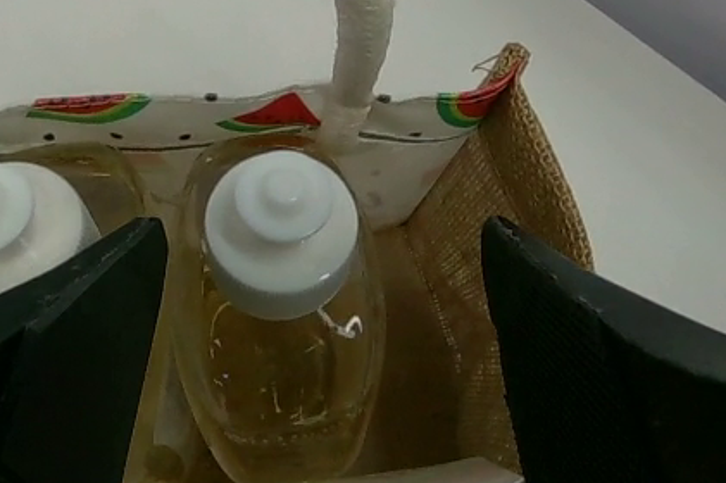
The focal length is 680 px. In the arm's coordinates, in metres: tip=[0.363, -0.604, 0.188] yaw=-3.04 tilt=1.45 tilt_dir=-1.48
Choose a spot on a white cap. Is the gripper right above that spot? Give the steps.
White cap: pixel (281, 235)
Spot straight below the gripper: (316, 234)
Offset right in the image ≈ -0.008 m
Offset up in the image ≈ -0.012 m
Image right, in the arm's axes = (cos(yaw), sin(yaw)) = (cos(-3.04), sin(-3.04)) = (-0.995, -0.101)
Image up, in the arm's axes = (-sin(yaw), cos(yaw)) = (0.101, -0.995)
Move = offset right * image right + offset up * image up = -0.008 * (-0.995, -0.101) + (-0.012) * (0.101, -0.995) = (0.007, 0.013) m
New position = tip + move = (0.363, -0.604) + (0.007, 0.013) = (0.370, -0.591) m
Distance to move = sqrt(0.007^2 + 0.013^2) = 0.015 m
Lined up (within 0.02 m)? 0.015 < 0.02, so yes
